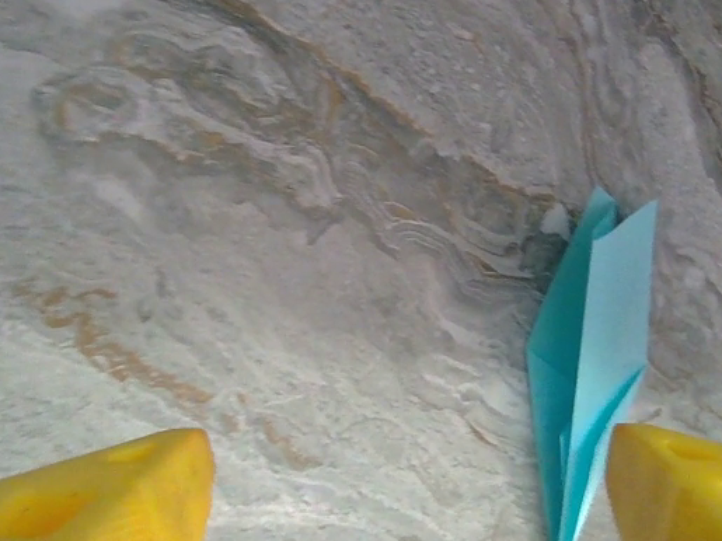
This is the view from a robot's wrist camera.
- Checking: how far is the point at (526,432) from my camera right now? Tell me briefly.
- Maybe 27.9 cm.
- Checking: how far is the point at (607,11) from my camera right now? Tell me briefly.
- Maybe 27.9 cm.
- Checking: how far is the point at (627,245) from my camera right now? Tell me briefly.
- Maybe 28.5 cm.
